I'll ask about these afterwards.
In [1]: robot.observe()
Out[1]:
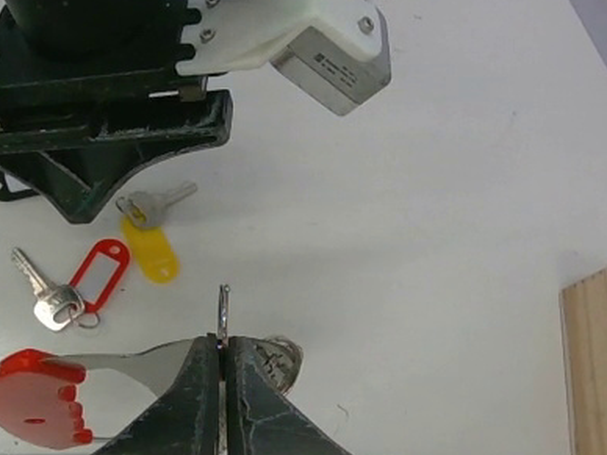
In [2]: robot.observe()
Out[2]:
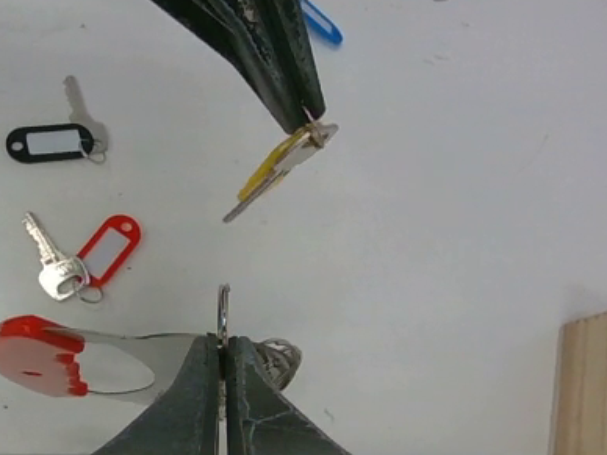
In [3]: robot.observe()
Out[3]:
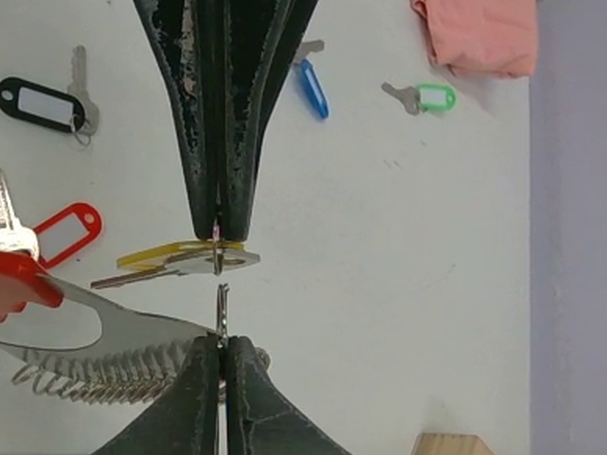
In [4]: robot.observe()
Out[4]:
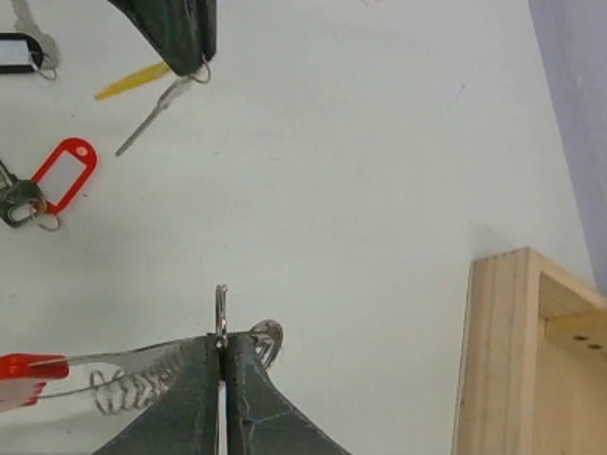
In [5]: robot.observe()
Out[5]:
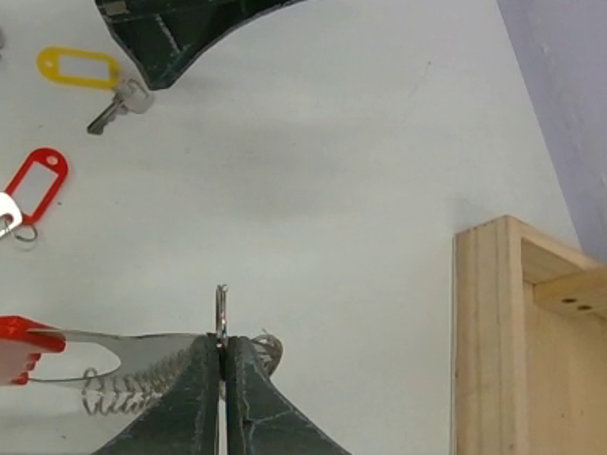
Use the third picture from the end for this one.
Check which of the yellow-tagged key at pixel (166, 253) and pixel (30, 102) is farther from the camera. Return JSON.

{"estimate": "pixel (30, 102)"}

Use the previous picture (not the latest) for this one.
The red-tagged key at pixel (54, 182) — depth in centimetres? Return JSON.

{"estimate_cm": 30.4}

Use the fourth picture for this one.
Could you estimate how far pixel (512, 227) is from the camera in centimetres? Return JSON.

{"estimate_cm": 55.6}

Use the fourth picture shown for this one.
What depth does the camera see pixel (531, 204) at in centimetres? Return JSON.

{"estimate_cm": 58.5}

